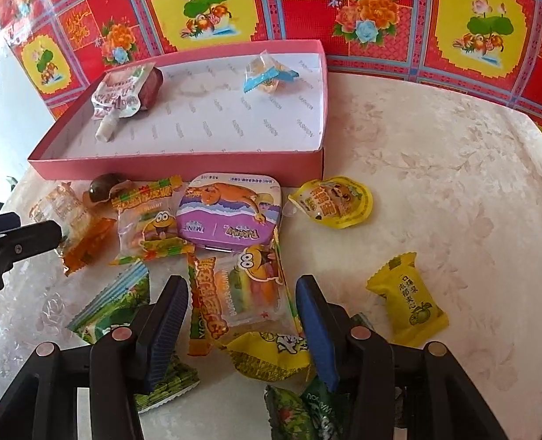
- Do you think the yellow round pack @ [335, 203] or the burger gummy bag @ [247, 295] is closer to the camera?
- Between the yellow round pack @ [335, 203] and the burger gummy bag @ [247, 295], the one closer to the camera is the burger gummy bag.
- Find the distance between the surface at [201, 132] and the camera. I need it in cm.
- From where the picture was taken, the surface at [201, 132] is about 20.6 cm away.
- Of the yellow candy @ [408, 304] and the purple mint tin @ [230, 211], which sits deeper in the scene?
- Comparing how far the yellow candy @ [408, 304] and the purple mint tin @ [230, 211] are from the camera, the farther is the purple mint tin.
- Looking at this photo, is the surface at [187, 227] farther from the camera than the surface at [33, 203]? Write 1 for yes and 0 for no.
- 0
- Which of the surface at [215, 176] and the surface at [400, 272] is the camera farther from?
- Comparing how far the surface at [215, 176] and the surface at [400, 272] are from the camera, the farther is the surface at [215, 176].
